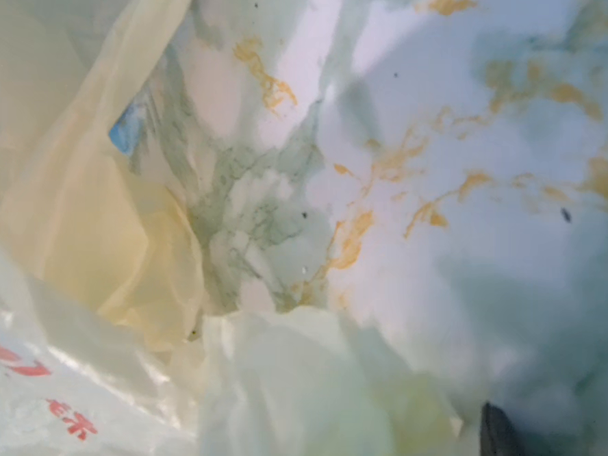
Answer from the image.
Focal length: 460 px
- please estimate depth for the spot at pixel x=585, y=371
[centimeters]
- Somewhere near 7.3 cm.
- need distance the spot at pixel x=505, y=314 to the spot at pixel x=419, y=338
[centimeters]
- My estimate is 2.8 cm.
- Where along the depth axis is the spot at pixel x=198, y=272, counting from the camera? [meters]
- 0.232 m, roughly.
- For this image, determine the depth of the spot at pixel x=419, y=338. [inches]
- It's 4.3 in away.
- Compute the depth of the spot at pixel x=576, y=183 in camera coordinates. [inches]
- 2.6 in.
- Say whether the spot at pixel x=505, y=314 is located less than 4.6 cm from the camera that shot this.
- no
